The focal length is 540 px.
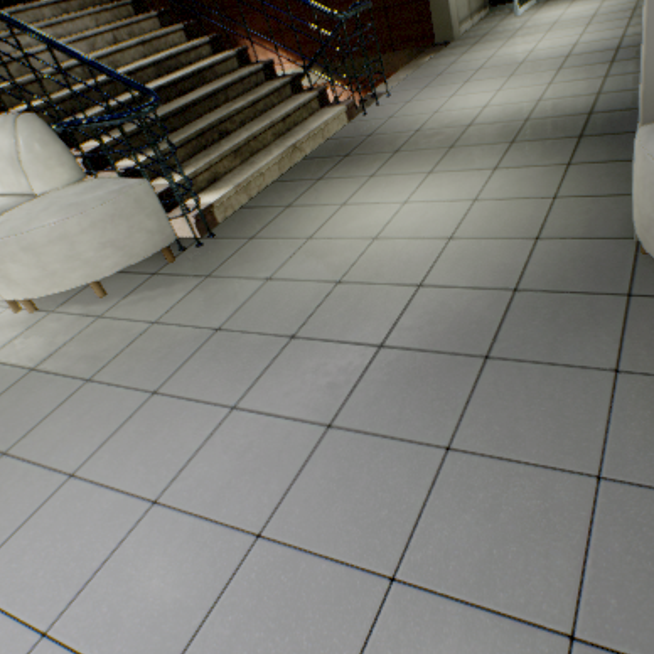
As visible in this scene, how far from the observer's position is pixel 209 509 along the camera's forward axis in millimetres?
1994

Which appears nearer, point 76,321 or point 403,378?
point 403,378

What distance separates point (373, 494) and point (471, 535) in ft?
1.20

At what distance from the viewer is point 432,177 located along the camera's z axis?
12.9 ft

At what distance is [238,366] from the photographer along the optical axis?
2675 mm

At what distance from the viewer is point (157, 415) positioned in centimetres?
255

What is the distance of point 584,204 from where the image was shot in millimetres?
2975

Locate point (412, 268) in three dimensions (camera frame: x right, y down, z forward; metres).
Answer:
(0.48, -0.32, 2.95)

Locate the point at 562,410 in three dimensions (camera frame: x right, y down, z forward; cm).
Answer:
(85, 30, 185)

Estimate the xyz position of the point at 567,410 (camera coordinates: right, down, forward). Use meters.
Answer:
(0.86, 0.30, 1.84)

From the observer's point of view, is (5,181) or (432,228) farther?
(5,181)

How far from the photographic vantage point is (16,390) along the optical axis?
312 centimetres

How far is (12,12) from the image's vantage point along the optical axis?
552 centimetres

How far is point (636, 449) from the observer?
64.4 inches

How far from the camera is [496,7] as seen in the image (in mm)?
9135

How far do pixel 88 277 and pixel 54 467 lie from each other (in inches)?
61.1

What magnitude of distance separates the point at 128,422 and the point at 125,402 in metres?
0.17

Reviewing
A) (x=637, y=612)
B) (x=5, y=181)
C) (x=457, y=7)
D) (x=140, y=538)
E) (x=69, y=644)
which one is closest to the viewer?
(x=637, y=612)

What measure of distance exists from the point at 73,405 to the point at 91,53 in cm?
426

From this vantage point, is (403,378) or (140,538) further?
(403,378)

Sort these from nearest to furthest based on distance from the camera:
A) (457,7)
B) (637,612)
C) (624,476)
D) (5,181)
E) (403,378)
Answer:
(637,612), (624,476), (403,378), (5,181), (457,7)

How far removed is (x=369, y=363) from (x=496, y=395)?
0.60 m

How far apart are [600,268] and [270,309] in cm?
172
